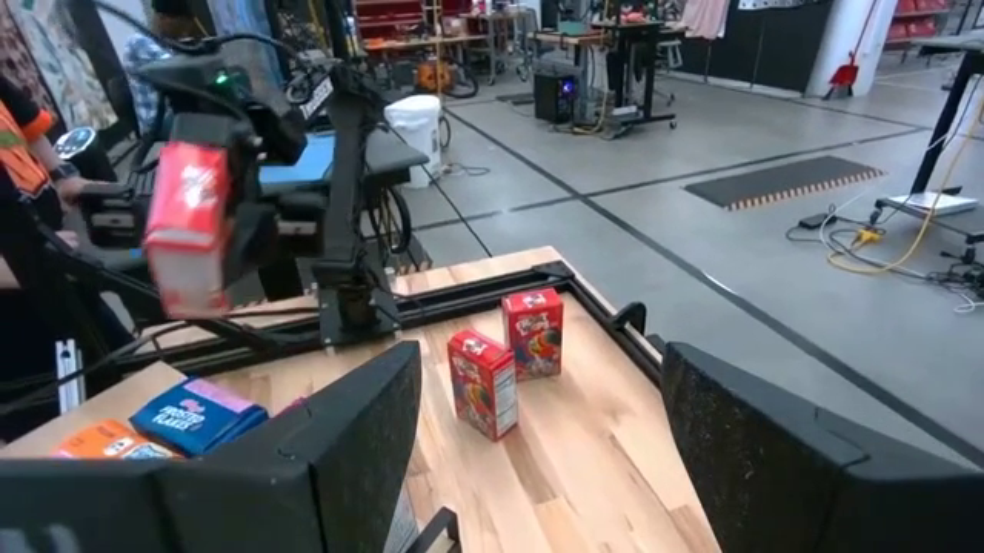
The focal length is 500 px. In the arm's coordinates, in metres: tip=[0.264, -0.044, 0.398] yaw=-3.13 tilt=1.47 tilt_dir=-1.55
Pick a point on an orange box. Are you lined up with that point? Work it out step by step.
Orange box: pixel (108, 440)
Going straight down, the gripper lands: below the picture
Gap right in the picture ≈ -0.234 m
Gap up in the picture ≈ 0.114 m
Picture right, in the arm's axes = (cos(yaw), sin(yaw)) = (cos(-3.13), sin(-3.13)) = (-1.000, -0.012)
Picture up, in the arm's axes = (-sin(yaw), cos(yaw)) = (0.012, -1.000)
Move = gap right * picture right + gap up * picture up = -0.234 * (-1.000, -0.012) + 0.114 * (0.012, -1.000) = (0.235, -0.111) m
Goal = tip + move = (0.264, -0.044) + (0.235, -0.111) = (0.499, -0.155) m
Distance to move = sqrt(0.235^2 + (-0.111)^2) = 0.260 m
Lined up (within 0.02 m)? 0.260 >= 0.02, so no
